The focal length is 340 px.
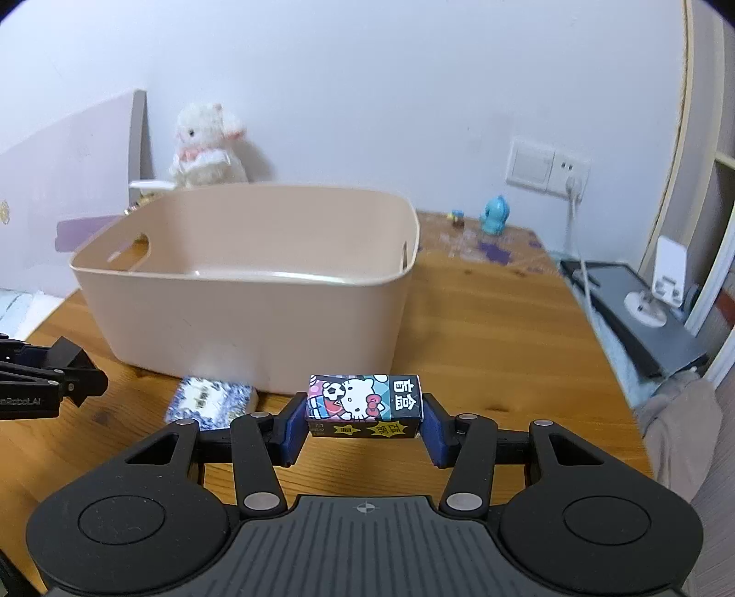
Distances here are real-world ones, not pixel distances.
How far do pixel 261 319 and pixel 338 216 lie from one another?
19.3cm

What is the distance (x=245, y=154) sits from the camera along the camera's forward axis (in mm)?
605

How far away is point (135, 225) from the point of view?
297 mm

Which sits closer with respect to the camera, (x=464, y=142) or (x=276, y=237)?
(x=276, y=237)

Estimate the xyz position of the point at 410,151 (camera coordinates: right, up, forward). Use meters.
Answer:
(0.080, 0.314, 0.570)

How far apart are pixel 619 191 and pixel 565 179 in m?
0.137

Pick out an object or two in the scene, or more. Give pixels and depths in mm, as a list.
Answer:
- wooden table (483,331): 348 mm
- cartoon-cat blind box (363,404): 122 mm

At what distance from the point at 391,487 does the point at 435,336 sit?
16.8cm

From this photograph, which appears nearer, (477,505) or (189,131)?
(477,505)

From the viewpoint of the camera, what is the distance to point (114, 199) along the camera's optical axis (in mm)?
581

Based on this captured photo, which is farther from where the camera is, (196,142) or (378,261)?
(196,142)

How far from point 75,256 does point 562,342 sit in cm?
49.4

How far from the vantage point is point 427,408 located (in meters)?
0.119

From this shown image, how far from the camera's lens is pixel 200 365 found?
23.7 centimetres

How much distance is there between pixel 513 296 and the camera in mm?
407

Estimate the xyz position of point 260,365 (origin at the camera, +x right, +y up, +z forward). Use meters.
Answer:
(-0.074, -0.030, 0.231)

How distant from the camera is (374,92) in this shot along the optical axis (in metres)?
0.510

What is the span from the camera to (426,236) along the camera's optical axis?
53.7 cm
